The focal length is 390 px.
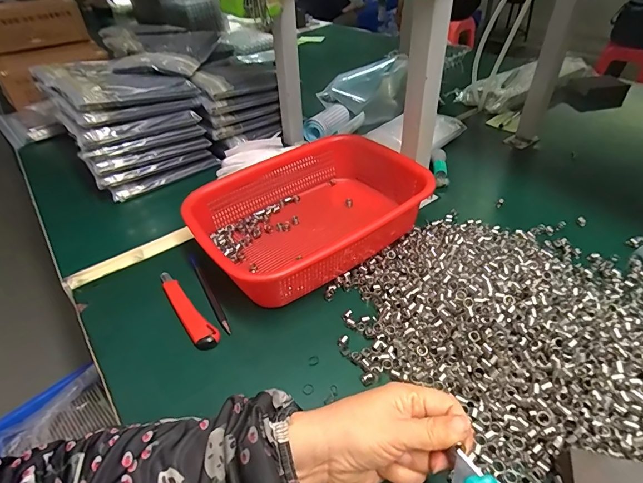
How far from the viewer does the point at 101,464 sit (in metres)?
0.255

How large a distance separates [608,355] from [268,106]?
0.639 meters

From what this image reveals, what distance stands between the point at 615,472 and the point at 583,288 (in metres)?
0.209

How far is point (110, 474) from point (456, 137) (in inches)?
28.70

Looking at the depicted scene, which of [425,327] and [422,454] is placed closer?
[422,454]

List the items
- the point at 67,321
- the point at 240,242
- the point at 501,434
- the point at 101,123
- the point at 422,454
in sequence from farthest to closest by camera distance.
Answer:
the point at 67,321 → the point at 101,123 → the point at 240,242 → the point at 501,434 → the point at 422,454

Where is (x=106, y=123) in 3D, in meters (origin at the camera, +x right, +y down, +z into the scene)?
(-0.331, -0.181, 0.598)

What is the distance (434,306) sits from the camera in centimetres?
39.4

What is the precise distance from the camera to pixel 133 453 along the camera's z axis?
260 millimetres

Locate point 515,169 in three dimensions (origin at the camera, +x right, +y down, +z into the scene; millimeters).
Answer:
(351, -129, 702)

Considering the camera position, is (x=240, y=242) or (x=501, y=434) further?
(x=240, y=242)

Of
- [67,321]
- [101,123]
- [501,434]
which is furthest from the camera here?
[67,321]

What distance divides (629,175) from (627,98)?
0.385 meters

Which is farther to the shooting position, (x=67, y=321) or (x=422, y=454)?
(x=67, y=321)

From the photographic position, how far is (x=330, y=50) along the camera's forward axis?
1.628 meters

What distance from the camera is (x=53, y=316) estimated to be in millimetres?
1905

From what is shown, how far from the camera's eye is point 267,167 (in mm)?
553

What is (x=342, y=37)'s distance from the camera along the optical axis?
5.279 ft

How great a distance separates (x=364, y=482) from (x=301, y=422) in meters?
0.060

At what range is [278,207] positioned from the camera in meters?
0.571

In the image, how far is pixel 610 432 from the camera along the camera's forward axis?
0.975 ft

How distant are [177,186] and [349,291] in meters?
0.407

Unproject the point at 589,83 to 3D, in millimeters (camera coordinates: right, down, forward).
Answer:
(625, -369, 904)
